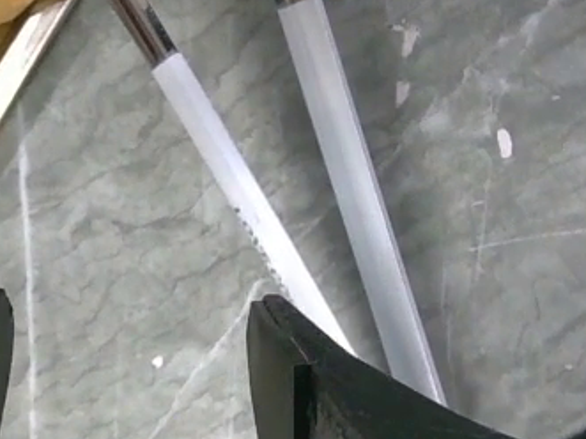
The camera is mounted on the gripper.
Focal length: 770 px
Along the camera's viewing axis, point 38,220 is 25.9 cm out.
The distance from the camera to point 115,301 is 25.9 cm.
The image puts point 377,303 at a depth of 24.3 cm.
